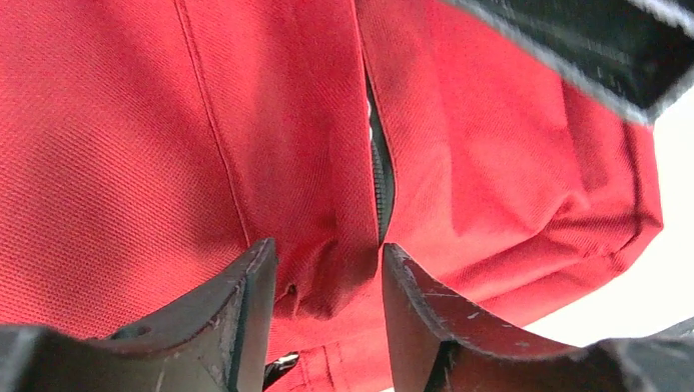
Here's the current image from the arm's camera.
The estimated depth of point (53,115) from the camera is 4.7 inches.
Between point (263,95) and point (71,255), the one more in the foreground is point (71,255).
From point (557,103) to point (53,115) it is 8.6 inches.
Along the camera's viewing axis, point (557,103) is 8.9 inches out.
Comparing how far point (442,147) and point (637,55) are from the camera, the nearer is point (637,55).
